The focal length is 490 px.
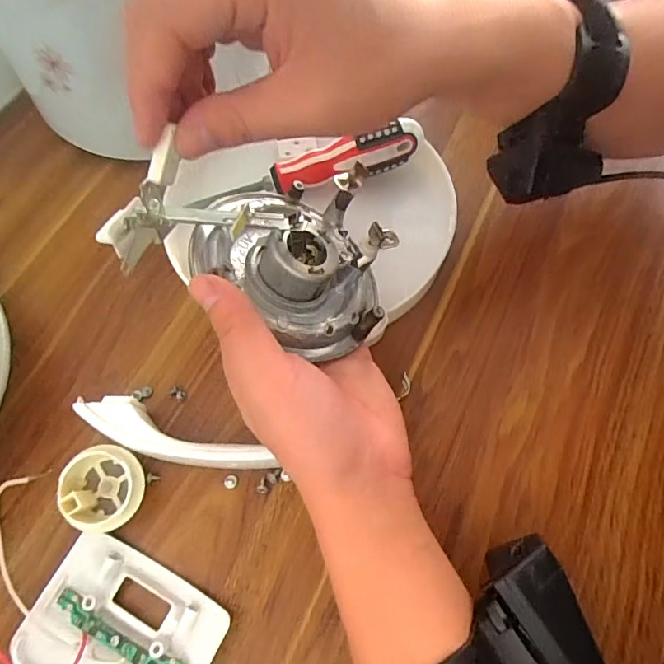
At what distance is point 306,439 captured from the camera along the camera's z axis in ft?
0.67

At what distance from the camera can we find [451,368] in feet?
1.05

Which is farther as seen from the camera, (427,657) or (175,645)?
(175,645)

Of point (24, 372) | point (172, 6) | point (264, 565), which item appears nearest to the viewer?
point (172, 6)

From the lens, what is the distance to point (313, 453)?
0.21m

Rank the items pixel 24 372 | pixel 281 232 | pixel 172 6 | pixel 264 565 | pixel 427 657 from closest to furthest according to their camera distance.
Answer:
pixel 172 6
pixel 427 657
pixel 281 232
pixel 264 565
pixel 24 372

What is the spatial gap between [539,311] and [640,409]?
8.6cm

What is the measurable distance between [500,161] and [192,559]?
11.16 inches

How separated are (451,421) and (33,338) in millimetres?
289

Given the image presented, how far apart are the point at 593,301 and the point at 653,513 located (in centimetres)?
13.8

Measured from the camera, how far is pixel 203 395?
324 mm

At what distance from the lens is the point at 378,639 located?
19.8 centimetres

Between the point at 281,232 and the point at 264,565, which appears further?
the point at 264,565

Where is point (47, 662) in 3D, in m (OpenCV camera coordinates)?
(-0.149, 0.173, 0.256)

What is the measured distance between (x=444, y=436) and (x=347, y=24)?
22.5 centimetres

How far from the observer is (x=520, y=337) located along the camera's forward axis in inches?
13.07

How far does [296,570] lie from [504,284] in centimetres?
23.2

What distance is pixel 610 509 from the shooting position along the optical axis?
284 millimetres

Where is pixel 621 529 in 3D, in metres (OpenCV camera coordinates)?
(0.165, 0.113, 0.280)

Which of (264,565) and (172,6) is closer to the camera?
(172,6)

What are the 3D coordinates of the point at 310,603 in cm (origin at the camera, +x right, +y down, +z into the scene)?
(-1.2, 15.0, 27.1)

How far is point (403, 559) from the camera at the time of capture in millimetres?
209

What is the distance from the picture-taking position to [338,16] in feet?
0.59
